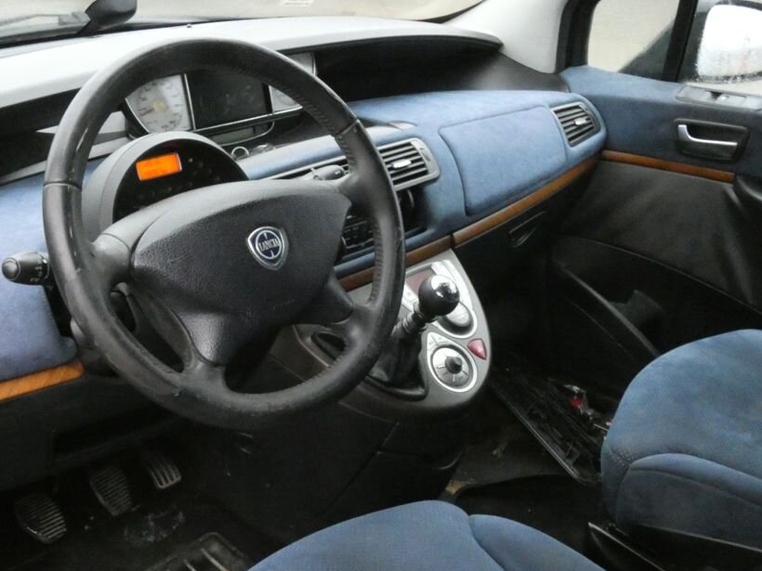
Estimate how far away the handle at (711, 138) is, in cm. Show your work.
Opposite edges: (675, 136), (744, 145)
Real span ≈ 13.4 cm
Span in the image = √((744 - 675)² + (145 - 136)²) = 70 px
Focal length ≈ 850 px
Depth = focal length · real span / span in the image = 850 · 13.4 / 70 = 162.7 cm
